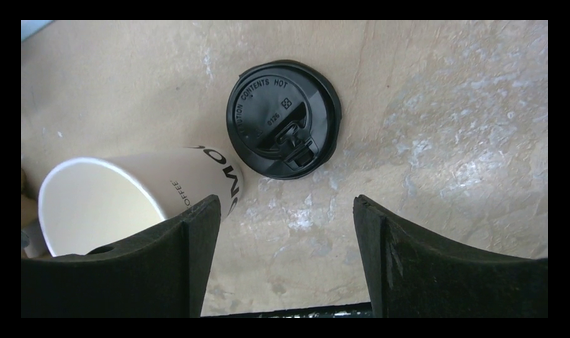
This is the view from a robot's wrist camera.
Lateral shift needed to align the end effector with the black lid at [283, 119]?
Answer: left: 3 millimeters
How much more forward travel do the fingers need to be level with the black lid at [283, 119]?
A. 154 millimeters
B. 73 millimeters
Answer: B. 73 millimeters
